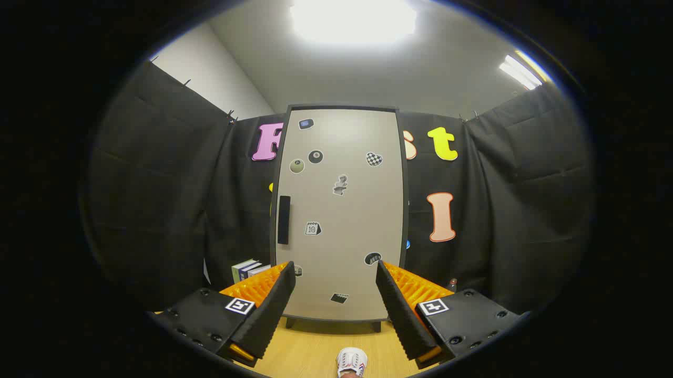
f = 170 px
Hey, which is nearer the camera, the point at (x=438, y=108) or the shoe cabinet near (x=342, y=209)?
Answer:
The closer one is the shoe cabinet near (x=342, y=209).
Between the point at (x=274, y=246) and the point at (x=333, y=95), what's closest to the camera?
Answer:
the point at (x=274, y=246)
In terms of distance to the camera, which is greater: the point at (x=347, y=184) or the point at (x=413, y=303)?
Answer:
The point at (x=347, y=184).
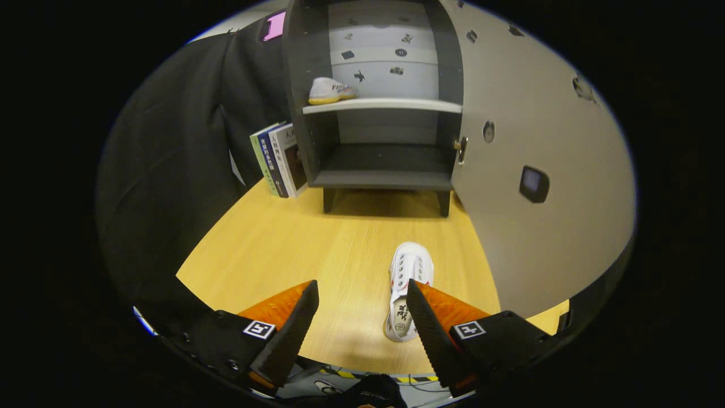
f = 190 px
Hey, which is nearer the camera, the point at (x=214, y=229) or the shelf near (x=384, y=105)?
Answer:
The closer one is the shelf near (x=384, y=105).
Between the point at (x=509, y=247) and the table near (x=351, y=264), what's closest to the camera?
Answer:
the point at (x=509, y=247)
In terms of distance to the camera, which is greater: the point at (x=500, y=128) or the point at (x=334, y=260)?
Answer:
The point at (x=334, y=260).
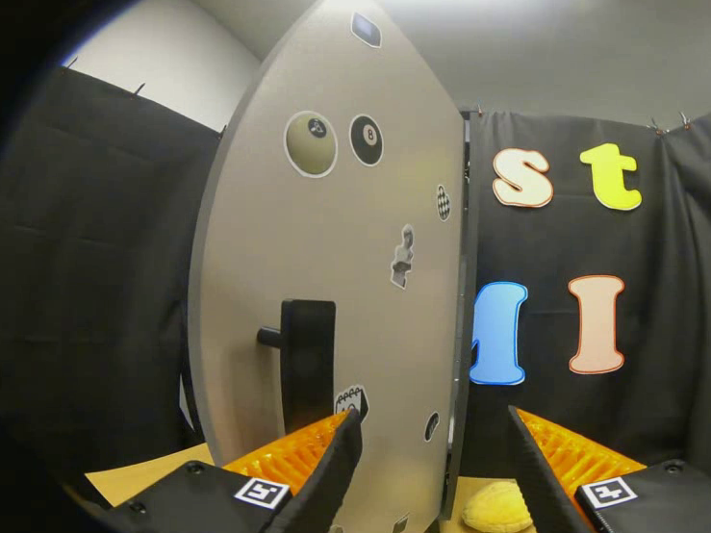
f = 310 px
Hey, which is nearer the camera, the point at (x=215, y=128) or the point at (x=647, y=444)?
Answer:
The closer one is the point at (x=647, y=444).
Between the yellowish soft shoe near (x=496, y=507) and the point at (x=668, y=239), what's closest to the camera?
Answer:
the yellowish soft shoe near (x=496, y=507)
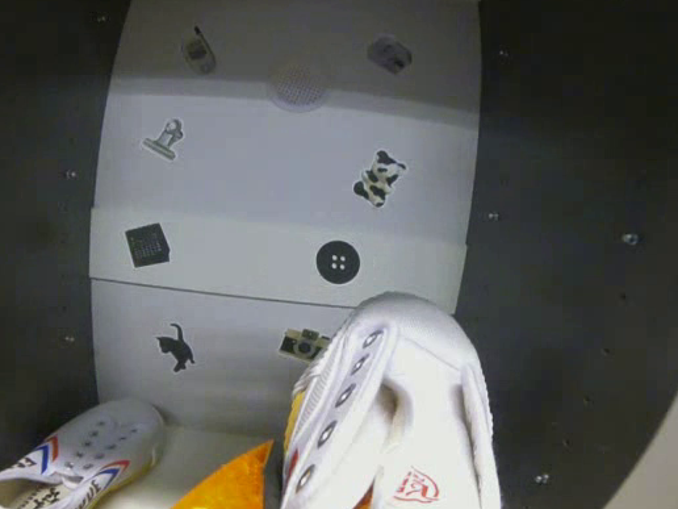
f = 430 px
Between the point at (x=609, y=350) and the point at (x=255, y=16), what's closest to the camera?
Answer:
the point at (x=609, y=350)
